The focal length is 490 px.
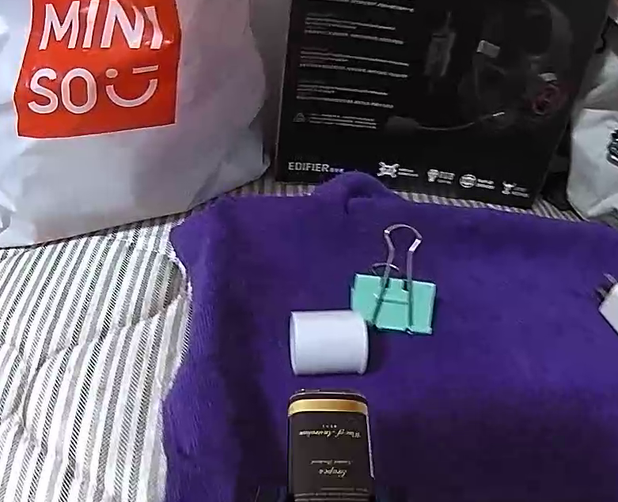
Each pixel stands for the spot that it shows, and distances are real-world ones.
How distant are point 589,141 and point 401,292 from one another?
9.04 inches

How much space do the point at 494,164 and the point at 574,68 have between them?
10.0cm

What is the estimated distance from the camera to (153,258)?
28.6 centimetres

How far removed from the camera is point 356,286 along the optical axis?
0.799 feet

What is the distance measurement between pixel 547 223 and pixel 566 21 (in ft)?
0.478

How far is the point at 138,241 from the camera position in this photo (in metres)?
0.299

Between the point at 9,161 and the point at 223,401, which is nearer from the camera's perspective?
the point at 223,401

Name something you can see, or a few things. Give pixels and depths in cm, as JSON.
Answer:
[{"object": "white tape roll", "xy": [330, 343], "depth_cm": 20.6}, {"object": "striped bed", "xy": [5, 462], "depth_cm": 17.4}, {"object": "black headset box", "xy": [441, 43], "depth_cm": 29.1}, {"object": "teal binder clip", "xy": [395, 303], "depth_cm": 24.3}, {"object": "purple towel", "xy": [496, 430], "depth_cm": 20.2}, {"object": "white Miniso bag", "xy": [85, 50], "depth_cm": 20.4}]

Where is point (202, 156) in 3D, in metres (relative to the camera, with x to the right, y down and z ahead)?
(-0.064, -0.060, 0.291)

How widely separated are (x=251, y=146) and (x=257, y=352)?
0.166m

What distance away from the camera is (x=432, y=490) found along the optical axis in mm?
176

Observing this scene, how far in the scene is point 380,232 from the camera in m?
0.280

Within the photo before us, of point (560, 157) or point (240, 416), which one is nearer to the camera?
point (240, 416)

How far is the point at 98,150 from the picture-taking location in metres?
0.244

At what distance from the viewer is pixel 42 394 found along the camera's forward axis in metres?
0.204

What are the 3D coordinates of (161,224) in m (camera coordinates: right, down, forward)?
(-0.096, -0.020, 0.312)

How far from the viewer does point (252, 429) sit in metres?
0.177

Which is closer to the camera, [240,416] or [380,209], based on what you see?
[240,416]
